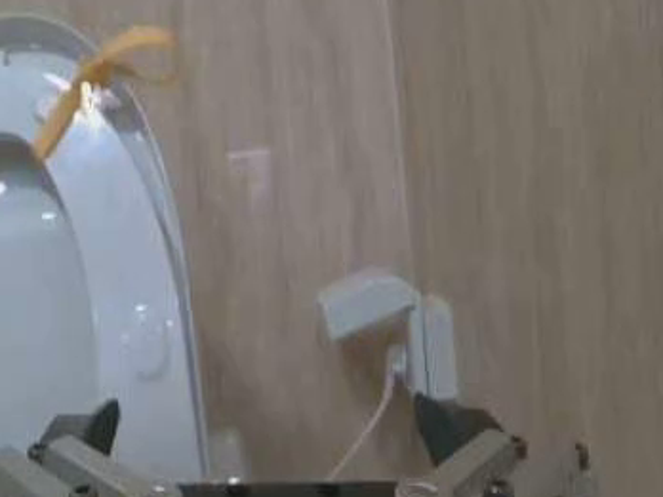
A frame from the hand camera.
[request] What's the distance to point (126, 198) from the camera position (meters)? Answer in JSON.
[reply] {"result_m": 0.572}
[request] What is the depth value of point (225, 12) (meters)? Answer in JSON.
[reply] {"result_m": 0.915}
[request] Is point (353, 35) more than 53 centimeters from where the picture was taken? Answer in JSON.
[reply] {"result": true}
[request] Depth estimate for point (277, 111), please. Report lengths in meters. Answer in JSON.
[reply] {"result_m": 0.938}
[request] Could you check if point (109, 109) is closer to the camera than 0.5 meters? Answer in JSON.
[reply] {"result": false}
